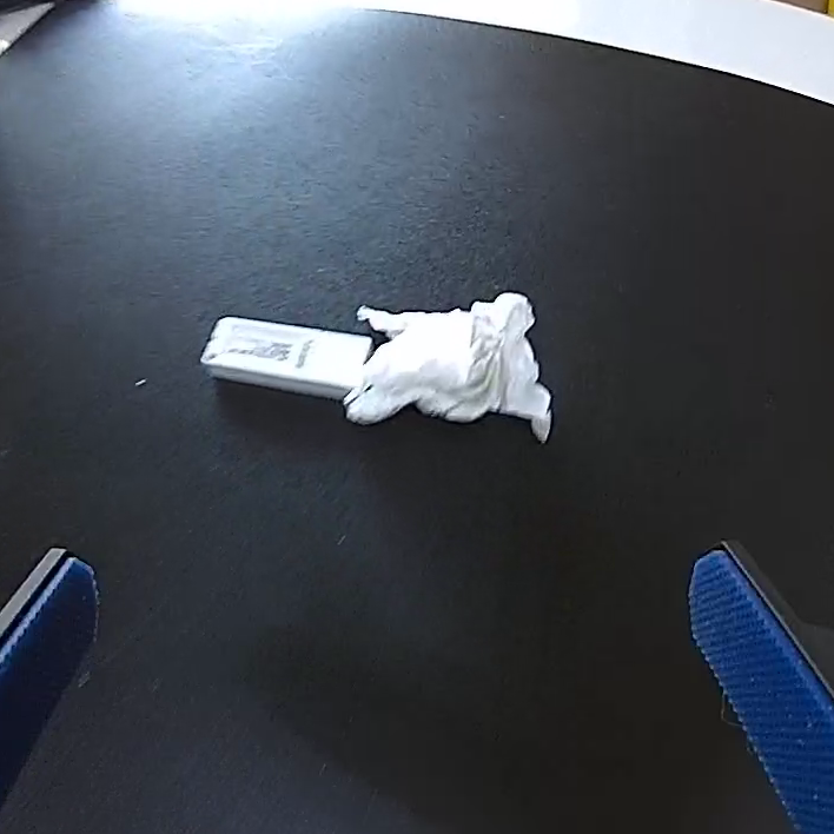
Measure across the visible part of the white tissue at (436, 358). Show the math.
Physical size ≈ 5.1 cm
Edges: (375, 352), (538, 368)
Size in pixels = √((538 − 375)² + (368 − 352)²) = 164 px
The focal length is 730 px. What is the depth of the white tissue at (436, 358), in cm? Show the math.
Distance = focal length × physical size ÷ size in pixels = 730 × 5.1 ÷ 164 = 22.7 cm
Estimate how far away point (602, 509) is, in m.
0.209
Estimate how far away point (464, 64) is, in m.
0.335
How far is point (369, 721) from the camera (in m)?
0.184
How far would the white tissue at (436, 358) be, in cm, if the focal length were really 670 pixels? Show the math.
Distance = focal length × physical size ÷ size in pixels = 670 × 5.1 ÷ 164 = 20.8 cm
